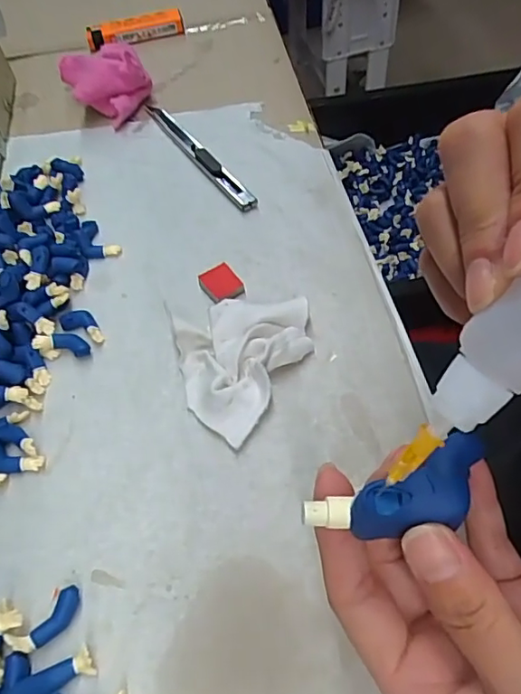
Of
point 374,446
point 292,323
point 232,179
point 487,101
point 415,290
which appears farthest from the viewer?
point 487,101

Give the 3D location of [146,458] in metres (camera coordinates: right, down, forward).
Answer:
(-0.053, 0.052, 0.251)

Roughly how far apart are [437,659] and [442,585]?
29 mm

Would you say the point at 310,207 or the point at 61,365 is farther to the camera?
the point at 310,207

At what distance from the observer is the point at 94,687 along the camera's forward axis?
0.669 ft

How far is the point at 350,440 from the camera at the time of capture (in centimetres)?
24.9

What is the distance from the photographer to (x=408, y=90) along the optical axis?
657mm

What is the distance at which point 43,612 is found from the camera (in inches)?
8.61

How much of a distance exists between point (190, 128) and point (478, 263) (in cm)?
29.6

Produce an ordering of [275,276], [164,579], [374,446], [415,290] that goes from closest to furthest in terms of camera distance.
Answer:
[164,579] → [374,446] → [275,276] → [415,290]

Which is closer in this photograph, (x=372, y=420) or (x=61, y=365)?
(x=372, y=420)

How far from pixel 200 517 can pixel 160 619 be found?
0.042m

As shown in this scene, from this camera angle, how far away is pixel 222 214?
33.5cm

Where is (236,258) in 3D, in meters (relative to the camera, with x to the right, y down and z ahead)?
(-0.014, -0.051, 0.314)

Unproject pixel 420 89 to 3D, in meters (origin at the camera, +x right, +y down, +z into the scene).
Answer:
(0.193, -0.311, 0.658)

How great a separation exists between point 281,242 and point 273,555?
6.92 inches

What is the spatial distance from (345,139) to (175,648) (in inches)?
23.76

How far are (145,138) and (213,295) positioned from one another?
15.4 centimetres

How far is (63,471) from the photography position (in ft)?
0.830

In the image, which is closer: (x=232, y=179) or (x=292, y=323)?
(x=292, y=323)

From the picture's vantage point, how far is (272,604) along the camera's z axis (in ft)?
0.710

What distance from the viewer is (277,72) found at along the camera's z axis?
16.43 inches

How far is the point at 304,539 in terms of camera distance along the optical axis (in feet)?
0.752
